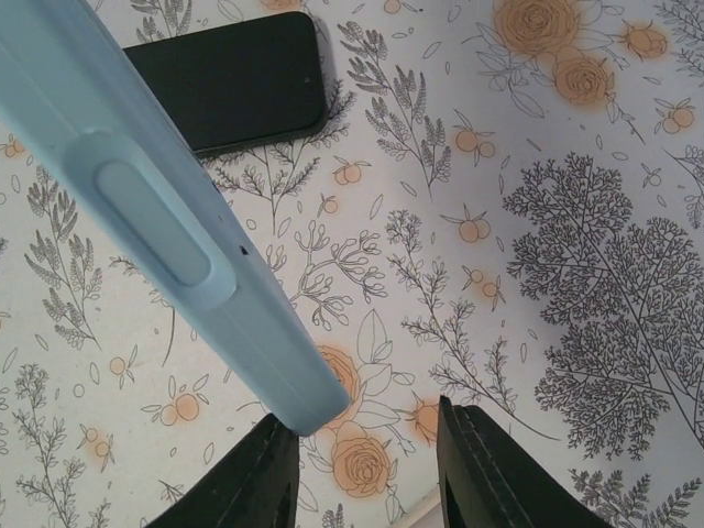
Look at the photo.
Q: Find the distance between the case at (120, 198) and the camera. In inches, please. Round it. Reply in plain English.
A: About 2 in from the camera.
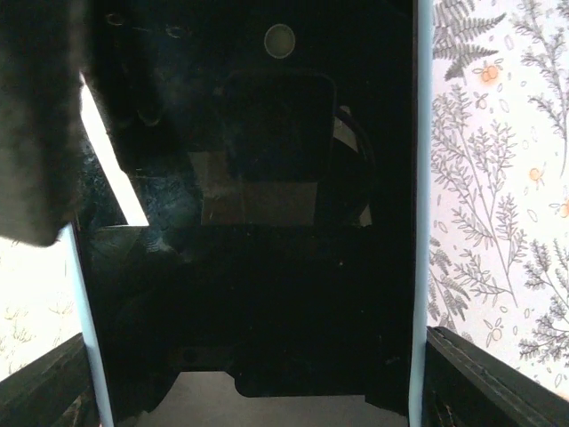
Q: Find the distance between the phone at (259, 221) and the camera. In inches, please. Round it. Reply in plain English.
A: About 3 in from the camera.
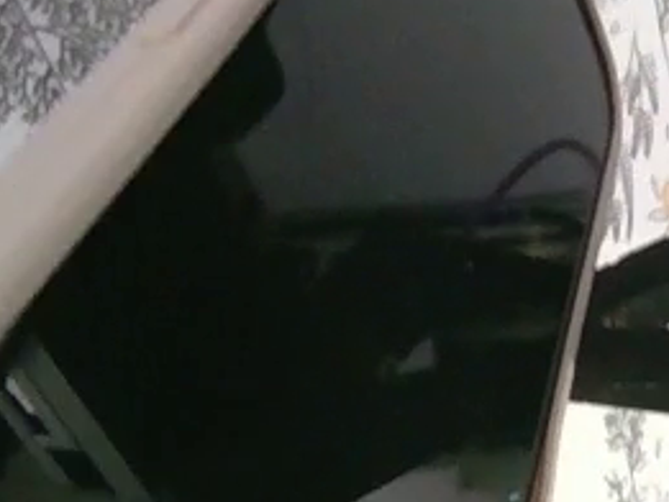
Q: Find the distance between the spot at pixel (426, 331) and the camera. In inches, please. Round it. Reply in plain English.
A: About 5 in from the camera.
